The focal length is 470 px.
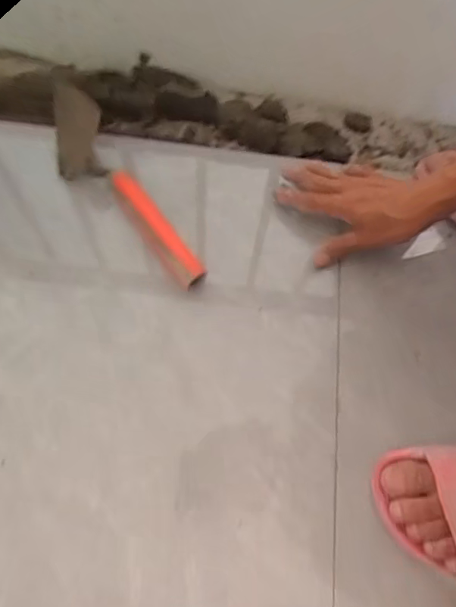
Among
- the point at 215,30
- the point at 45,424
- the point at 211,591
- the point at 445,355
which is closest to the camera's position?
the point at 211,591

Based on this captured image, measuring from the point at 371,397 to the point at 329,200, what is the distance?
0.207 m

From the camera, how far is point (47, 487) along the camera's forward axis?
41.5 cm

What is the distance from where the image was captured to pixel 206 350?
1.527 ft

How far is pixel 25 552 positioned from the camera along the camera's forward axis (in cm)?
39.5

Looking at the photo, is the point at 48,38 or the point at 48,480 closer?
the point at 48,480

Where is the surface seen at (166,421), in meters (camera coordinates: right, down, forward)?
(-0.057, 0.110, 0.441)

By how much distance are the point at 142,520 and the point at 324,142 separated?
0.495m

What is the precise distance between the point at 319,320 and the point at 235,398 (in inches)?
4.87

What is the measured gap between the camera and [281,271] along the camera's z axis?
0.519 meters

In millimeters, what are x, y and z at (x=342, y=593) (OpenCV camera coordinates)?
(96, 243, 396)

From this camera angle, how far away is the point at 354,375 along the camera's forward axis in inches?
18.78

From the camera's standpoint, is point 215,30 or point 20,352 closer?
point 20,352

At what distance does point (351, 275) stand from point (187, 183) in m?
0.213

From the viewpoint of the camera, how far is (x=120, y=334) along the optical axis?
1.552ft

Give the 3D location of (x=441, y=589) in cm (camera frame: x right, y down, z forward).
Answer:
(17.6, 23.5, 39.0)

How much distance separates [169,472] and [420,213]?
0.331 m

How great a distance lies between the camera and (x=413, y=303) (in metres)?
0.514

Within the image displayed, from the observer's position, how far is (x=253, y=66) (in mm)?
737

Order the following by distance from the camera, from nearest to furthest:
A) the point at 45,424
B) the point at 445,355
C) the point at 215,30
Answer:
1. the point at 45,424
2. the point at 445,355
3. the point at 215,30

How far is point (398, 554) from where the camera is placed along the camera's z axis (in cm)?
40.1

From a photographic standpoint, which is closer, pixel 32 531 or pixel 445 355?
pixel 32 531

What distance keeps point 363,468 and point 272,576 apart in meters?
0.122
